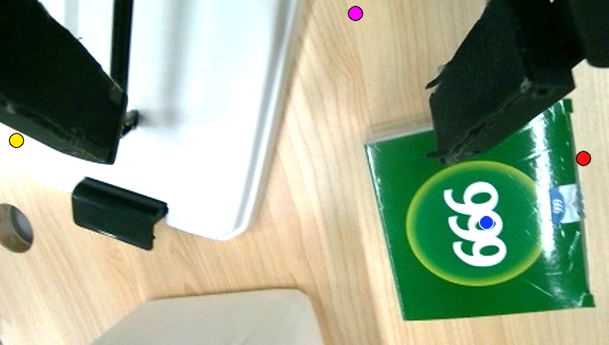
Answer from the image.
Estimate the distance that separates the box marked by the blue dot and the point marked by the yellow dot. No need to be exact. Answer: Roughly 353mm.
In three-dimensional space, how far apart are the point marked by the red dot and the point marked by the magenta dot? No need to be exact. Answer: Roughly 158mm.
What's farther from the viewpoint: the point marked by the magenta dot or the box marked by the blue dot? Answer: The point marked by the magenta dot.
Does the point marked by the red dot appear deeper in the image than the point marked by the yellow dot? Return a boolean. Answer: False
